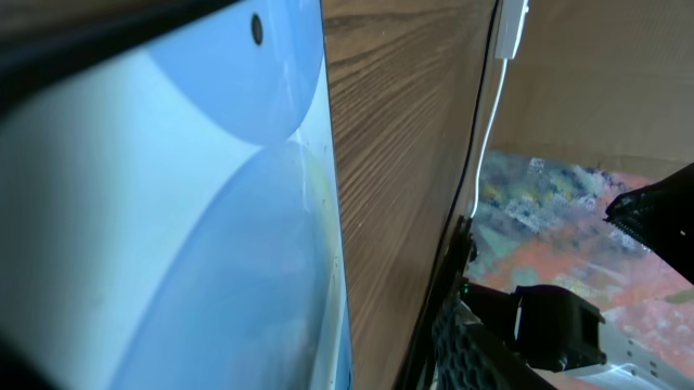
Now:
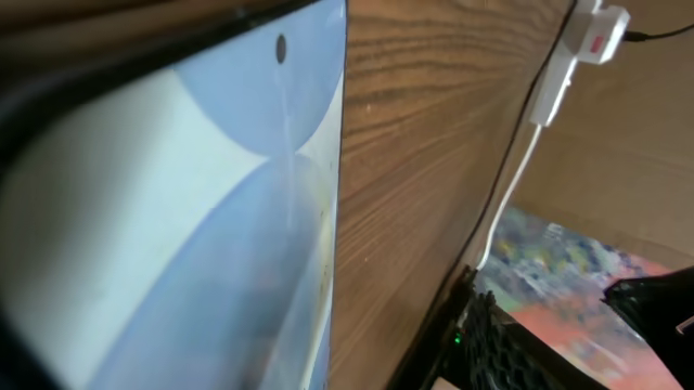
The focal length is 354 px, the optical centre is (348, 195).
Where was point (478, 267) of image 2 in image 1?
[472, 215]
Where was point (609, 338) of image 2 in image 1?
[605, 256]
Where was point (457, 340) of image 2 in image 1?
[465, 290]
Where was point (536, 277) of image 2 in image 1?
[527, 214]
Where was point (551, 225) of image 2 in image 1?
[532, 160]
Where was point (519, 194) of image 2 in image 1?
[496, 136]
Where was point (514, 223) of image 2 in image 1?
[497, 166]
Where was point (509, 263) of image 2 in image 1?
[499, 206]
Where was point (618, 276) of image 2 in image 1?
[606, 195]
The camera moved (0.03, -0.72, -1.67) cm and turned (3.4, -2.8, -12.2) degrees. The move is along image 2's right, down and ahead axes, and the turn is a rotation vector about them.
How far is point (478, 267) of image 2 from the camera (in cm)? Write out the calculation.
Match in image 1: (472, 215)
Lens distortion: small
With the camera's turn undone = (472, 215) rotated by (-3.4, 2.8, 12.2) degrees = (483, 265)
Parallax in x = 483 - 478 = 5 px, too small to triangulate
Depth ≈ 61.4 cm
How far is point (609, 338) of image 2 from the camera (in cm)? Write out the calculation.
Match in image 1: (605, 256)
Lens distortion: small
With the camera's turn undone = (605, 256) rotated by (-3.4, 2.8, 12.2) degrees = (615, 339)
Parallax in x = 615 - 609 = 6 px, too small to triangulate
Depth ≈ 88.1 cm
